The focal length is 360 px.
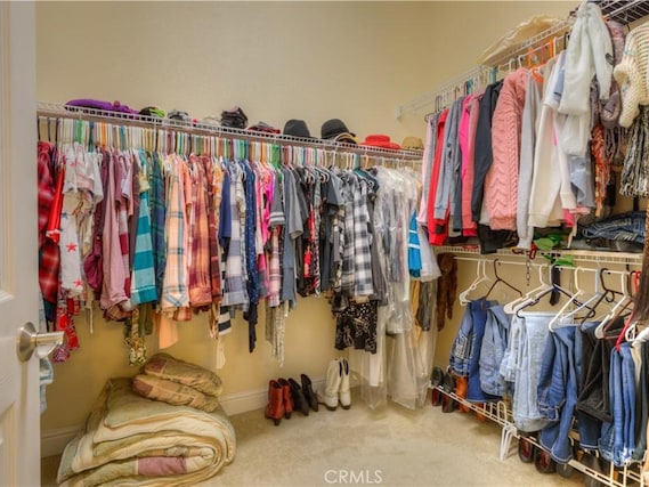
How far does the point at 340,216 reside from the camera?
1978mm

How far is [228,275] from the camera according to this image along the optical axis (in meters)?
1.71

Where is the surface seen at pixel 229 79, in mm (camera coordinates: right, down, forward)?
(-591, -1033, 2313)

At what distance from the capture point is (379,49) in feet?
9.12

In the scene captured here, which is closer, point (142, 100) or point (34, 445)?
point (34, 445)

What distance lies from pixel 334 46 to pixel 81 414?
2779mm

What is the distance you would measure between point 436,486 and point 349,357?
97cm

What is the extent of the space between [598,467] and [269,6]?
3059mm

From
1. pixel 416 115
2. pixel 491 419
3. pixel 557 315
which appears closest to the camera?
pixel 557 315

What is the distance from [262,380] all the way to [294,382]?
8.5 inches

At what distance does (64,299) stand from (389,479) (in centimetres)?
161

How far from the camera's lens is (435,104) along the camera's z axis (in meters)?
2.63

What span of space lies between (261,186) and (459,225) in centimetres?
101

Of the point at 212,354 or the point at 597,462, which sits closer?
the point at 597,462

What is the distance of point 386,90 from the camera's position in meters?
2.82

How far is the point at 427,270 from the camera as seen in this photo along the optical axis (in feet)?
6.97

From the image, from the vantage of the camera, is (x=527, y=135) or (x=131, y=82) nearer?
(x=527, y=135)

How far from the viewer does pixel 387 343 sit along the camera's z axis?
8.01 feet

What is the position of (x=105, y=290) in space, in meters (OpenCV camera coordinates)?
(-0.89, 0.19, 1.53)

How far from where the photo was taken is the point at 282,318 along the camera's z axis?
6.57ft

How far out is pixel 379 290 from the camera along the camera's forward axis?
2.02 metres

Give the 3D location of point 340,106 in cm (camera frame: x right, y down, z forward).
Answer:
(12, -100, 265)

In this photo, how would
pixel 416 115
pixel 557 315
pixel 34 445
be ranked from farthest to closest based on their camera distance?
pixel 416 115 > pixel 557 315 > pixel 34 445
